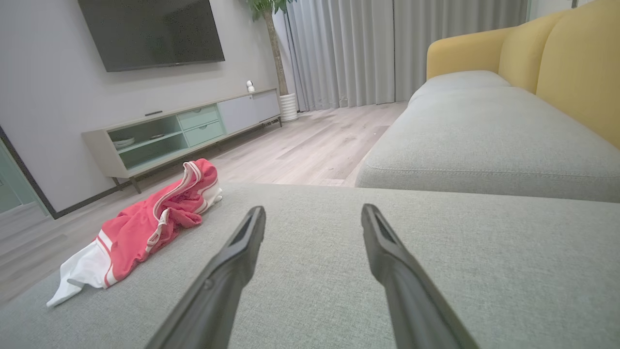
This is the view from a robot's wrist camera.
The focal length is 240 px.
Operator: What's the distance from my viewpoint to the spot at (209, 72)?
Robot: about 259.0 cm
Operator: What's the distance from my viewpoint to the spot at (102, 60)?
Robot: about 169.6 cm
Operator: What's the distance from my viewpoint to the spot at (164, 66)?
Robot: about 209.9 cm
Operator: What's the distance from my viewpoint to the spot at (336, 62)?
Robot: about 356.3 cm
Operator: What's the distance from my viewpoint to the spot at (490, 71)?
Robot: about 196.0 cm
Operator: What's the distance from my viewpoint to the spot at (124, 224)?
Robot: about 39.2 cm
